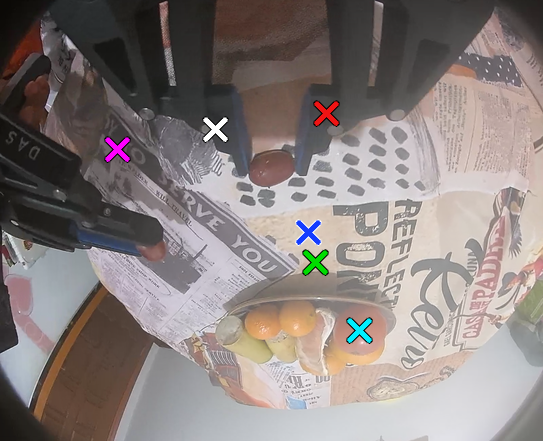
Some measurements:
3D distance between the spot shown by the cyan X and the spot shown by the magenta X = 25.0cm
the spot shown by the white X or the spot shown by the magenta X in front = The spot shown by the white X
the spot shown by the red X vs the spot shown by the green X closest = The spot shown by the red X
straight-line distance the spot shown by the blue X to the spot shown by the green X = 3.1cm
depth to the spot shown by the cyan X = 14.1cm
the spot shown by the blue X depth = 15.5cm
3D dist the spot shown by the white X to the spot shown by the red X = 4.5cm
